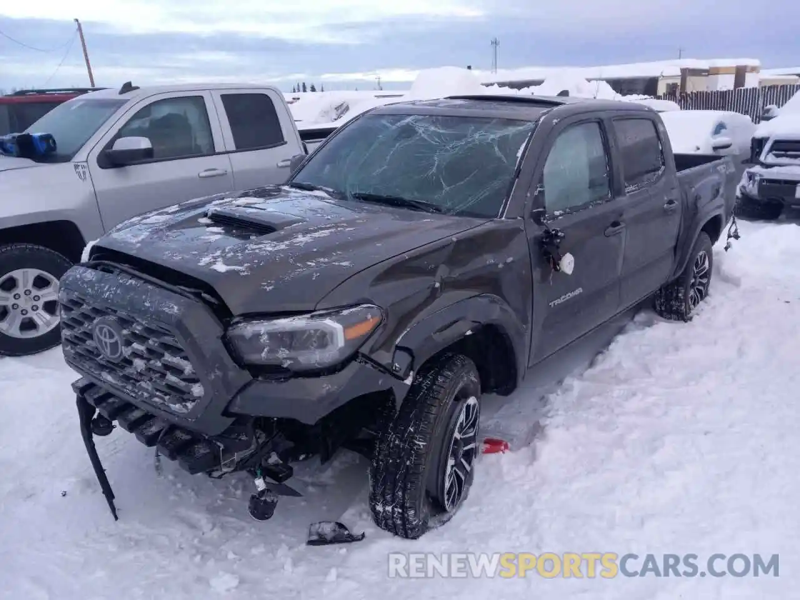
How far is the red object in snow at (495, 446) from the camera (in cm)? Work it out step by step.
Edge pixels: (480, 446), (509, 446)
Physical span: about 16.0 cm
Apparent span = 509 - 480 = 29 px
Focal length: about 670 px
Depth = focal length * physical span / apparent span = 670 * 16.0 / 29 = 369.7 cm
